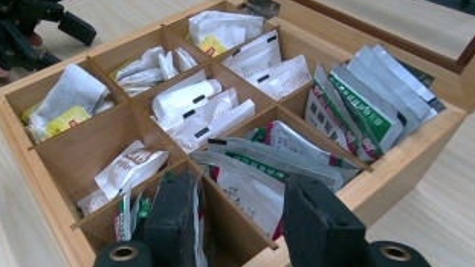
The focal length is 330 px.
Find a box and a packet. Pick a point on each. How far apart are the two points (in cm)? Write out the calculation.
Box: at (61, 164), depth ≈ 22.1 cm
Packet: at (277, 162), depth ≈ 17.6 cm
Difference in the image plane ≈ 13.5 cm
Depth difference = 22.1 - 17.6 = 4.5 cm
Distance = sqrt(difference in the image plane^2 + depth difference^2) = sqrt(13.5^2 + 4.5^2) = 14.2 cm
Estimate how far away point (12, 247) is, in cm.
24.5
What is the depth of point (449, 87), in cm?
20.1
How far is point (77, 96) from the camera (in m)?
0.238
